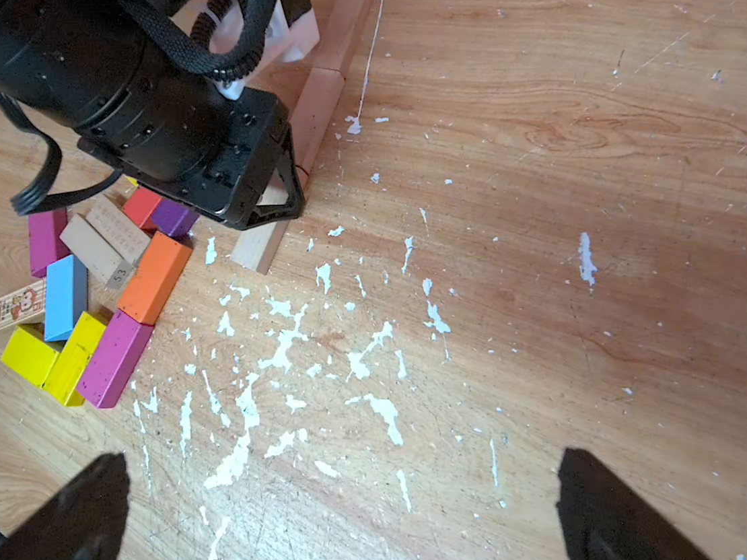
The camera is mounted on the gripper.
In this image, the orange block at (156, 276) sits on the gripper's left.
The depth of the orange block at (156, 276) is 34 cm.
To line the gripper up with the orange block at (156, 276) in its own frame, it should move 14 cm to the left and 10 cm down.
